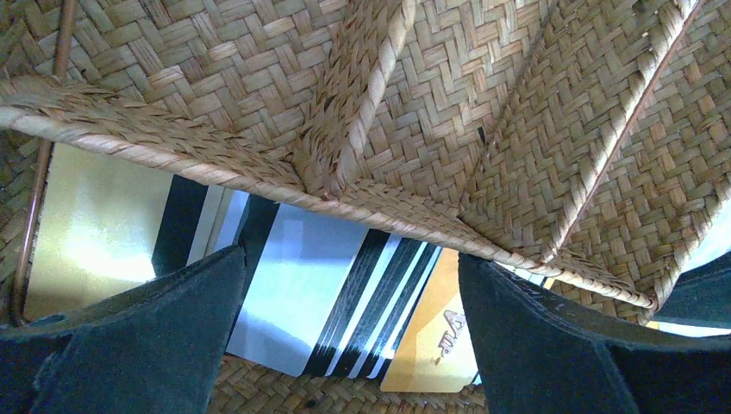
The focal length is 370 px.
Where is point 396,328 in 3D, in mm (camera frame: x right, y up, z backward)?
(16, -59, -184)

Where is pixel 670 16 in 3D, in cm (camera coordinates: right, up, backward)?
(9.8, 6.2, -11.9)

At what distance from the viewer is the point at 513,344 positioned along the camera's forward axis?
93mm

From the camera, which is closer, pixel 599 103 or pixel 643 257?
pixel 599 103

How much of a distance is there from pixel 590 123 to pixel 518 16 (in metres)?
0.06

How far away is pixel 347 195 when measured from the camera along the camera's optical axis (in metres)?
0.12

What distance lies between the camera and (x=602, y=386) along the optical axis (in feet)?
0.19

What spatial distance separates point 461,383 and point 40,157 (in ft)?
0.72

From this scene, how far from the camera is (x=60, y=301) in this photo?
0.14m

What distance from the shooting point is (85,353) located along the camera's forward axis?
0.07 m

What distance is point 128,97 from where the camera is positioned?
0.418ft

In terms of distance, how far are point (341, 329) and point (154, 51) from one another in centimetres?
13.5

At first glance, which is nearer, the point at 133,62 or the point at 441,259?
the point at 133,62

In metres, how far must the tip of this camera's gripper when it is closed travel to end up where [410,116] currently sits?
0.07

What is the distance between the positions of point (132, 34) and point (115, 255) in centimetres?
7.9

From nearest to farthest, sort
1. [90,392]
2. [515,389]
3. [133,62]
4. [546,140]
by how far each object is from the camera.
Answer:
[90,392] < [515,389] < [133,62] < [546,140]

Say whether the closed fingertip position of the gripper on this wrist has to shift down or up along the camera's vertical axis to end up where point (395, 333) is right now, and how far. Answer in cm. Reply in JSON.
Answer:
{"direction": "down", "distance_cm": 4.4}

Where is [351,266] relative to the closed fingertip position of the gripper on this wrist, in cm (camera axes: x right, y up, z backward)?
(0.0, -0.8, -1.7)

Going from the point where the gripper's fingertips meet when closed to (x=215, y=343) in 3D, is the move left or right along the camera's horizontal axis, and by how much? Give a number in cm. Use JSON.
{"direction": "left", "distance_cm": 4.3}

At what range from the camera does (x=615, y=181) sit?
208 millimetres

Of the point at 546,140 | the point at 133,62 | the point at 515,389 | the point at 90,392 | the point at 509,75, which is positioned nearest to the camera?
the point at 90,392

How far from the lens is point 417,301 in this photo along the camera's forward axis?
7.19 inches

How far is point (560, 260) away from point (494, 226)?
0.05 meters

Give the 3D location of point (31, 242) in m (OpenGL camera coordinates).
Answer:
(-0.116, -0.012, -0.128)

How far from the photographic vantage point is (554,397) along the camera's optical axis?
0.240 feet

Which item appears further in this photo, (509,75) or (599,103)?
(509,75)

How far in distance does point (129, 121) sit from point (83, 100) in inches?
0.63
